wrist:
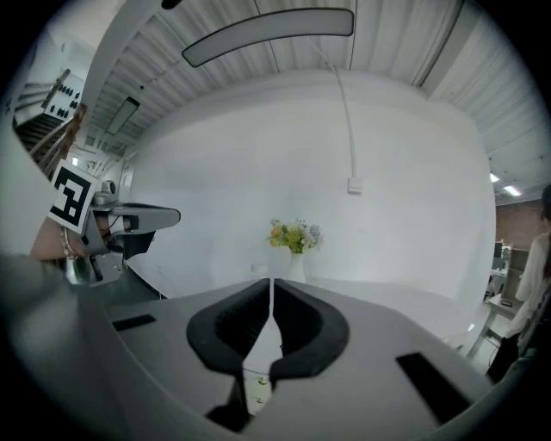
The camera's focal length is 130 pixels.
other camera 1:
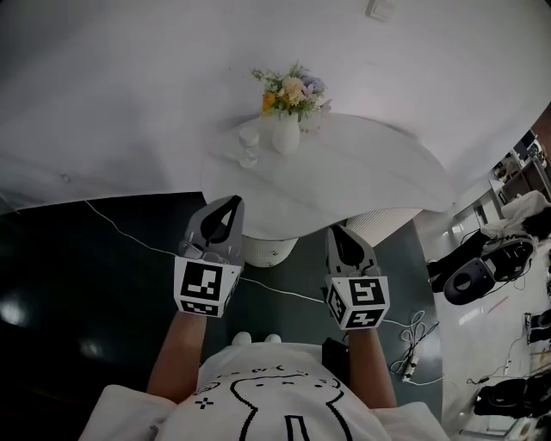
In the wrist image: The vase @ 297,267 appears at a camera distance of 52.0 centimetres.
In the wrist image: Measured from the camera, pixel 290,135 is 83.7 centimetres away.
